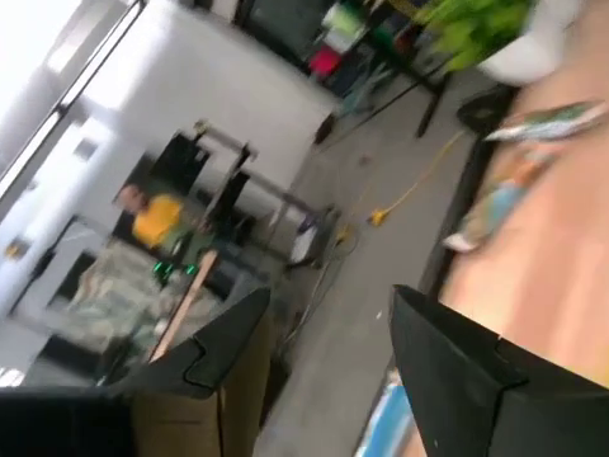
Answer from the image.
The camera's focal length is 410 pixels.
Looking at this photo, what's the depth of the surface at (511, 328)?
It's 1.2 ft away.
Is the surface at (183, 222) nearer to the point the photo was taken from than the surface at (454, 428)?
no
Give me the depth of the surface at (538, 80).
I'd estimate 1.7 ft.
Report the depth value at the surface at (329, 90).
Somewhere near 15.4 ft.
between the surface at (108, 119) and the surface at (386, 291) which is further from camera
Looks like the surface at (108, 119).
